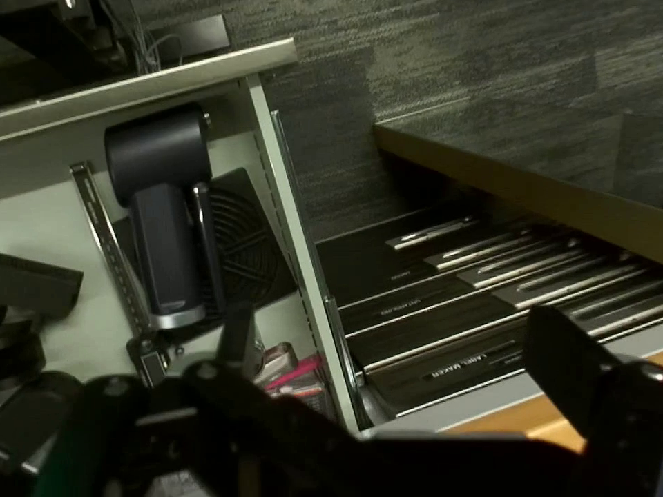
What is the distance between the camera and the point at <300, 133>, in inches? roughly 49.5 inches
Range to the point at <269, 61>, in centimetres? roughly 36.9 centimetres
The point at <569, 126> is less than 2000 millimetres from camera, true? yes
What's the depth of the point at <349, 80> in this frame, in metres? roughly 1.259 metres
